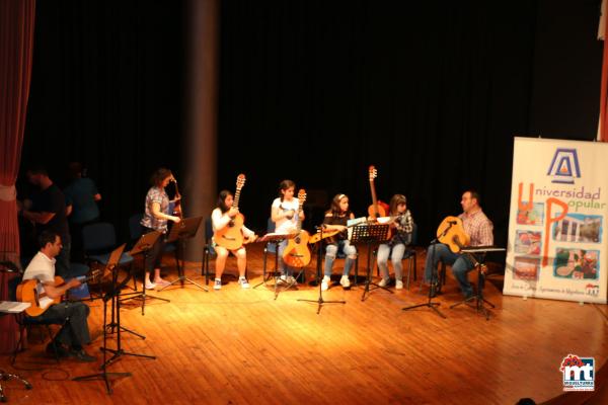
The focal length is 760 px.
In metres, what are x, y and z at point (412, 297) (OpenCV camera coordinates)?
(1.24, 1.08, 8.70)

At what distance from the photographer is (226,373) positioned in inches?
248

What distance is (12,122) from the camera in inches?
256

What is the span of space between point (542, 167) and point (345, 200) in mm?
2249

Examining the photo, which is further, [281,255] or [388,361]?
[281,255]

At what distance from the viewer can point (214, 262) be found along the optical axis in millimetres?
10117

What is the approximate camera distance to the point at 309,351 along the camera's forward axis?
6844 mm

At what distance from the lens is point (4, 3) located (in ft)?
20.8

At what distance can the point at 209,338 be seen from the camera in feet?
23.4

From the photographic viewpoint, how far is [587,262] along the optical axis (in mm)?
8602

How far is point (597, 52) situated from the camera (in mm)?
9508

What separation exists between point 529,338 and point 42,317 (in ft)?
14.8

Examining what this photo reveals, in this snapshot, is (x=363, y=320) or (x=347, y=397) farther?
(x=363, y=320)

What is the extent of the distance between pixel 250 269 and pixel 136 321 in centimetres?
244

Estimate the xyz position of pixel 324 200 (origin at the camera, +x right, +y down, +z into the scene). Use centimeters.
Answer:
(30, -2, 1104)

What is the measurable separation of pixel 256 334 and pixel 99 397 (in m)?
1.88

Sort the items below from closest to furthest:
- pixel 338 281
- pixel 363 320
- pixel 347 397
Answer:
pixel 347 397 → pixel 363 320 → pixel 338 281

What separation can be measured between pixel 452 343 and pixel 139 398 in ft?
9.85

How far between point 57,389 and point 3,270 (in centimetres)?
104

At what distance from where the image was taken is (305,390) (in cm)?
599

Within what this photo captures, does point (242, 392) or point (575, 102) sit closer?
point (242, 392)

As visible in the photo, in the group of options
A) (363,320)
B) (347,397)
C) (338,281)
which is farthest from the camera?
(338,281)

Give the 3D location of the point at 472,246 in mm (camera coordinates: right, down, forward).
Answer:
(1793, 469, 8125)
